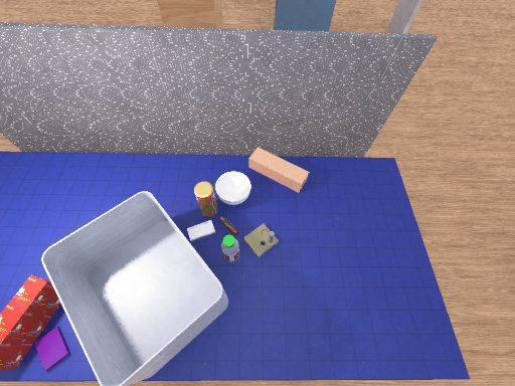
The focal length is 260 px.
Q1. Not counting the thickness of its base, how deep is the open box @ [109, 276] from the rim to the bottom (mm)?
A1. 176 mm

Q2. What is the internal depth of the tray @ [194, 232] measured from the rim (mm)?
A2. 8 mm

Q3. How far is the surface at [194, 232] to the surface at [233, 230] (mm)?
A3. 123 mm

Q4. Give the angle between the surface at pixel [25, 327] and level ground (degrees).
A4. 90°

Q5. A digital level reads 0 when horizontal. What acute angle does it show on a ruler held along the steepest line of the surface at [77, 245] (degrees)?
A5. 90°

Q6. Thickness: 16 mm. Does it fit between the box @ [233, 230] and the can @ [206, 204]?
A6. Yes

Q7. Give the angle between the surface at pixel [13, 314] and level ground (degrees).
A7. 0°

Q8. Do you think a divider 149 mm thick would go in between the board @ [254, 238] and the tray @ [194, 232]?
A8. No

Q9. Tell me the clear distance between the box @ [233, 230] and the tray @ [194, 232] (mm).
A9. 25 mm

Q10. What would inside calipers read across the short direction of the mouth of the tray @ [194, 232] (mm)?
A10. 35 mm

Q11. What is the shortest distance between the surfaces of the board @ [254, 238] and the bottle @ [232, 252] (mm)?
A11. 32 mm

